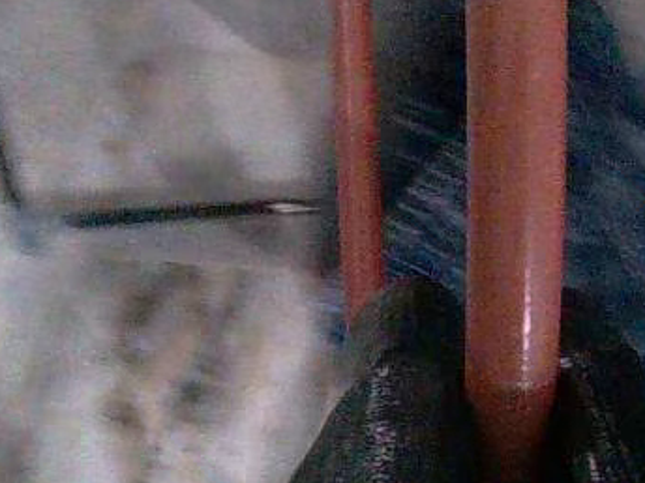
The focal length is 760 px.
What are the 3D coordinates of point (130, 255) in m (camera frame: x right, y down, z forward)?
(-0.200, 0.016, 0.827)

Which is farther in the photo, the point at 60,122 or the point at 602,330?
the point at 60,122

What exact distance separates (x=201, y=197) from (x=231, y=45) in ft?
0.656

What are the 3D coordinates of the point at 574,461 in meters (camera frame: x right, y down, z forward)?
(0.021, 0.018, 0.060)

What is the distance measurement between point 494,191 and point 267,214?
798 millimetres

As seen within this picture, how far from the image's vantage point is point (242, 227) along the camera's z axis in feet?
2.789

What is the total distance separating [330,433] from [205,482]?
0.722m

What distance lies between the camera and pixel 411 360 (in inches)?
2.79

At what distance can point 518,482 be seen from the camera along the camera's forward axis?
68 millimetres

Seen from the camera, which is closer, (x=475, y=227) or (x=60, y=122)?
(x=475, y=227)

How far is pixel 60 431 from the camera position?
75.2cm

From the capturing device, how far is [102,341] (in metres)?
0.790

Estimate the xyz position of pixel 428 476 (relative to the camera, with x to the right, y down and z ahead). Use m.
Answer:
(0.008, 0.019, 0.059)

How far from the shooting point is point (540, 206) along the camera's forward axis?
0.066m

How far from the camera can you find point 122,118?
0.883 metres

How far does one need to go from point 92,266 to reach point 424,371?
790mm

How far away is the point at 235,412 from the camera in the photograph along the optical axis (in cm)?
77.5

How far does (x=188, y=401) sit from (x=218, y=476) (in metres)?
0.081

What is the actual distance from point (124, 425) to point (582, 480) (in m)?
0.750

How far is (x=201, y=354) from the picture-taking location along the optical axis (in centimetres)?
79.4
